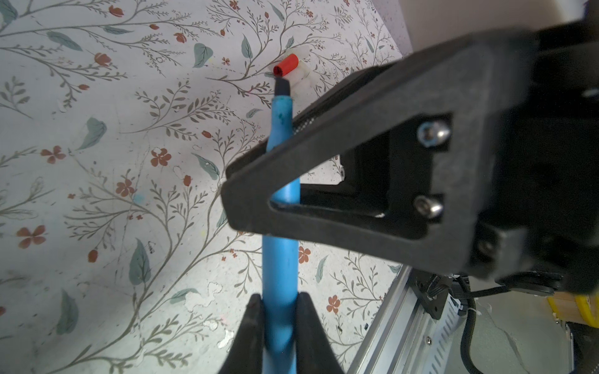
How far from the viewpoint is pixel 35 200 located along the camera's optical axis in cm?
14.4

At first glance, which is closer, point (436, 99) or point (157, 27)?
point (436, 99)

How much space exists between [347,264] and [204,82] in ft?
0.847

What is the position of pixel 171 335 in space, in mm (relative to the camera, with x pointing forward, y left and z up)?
(162, 85, -109)

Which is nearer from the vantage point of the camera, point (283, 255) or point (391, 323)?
point (283, 255)

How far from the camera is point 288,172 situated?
0.064 metres

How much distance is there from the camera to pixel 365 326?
9.91 inches

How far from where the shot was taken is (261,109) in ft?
0.833

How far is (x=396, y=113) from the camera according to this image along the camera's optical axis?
55 millimetres

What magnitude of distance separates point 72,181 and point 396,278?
369 mm

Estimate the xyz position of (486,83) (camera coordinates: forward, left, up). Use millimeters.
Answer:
(49, -48, 22)

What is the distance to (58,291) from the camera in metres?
0.140

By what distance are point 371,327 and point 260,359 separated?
25.1cm

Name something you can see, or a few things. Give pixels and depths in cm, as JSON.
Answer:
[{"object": "red cap", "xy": [285, 65], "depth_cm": 27.1}]

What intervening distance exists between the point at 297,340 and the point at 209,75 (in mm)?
243

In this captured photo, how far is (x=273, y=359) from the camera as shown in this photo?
83mm

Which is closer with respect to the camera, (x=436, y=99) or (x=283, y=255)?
(x=436, y=99)

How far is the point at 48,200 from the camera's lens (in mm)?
147
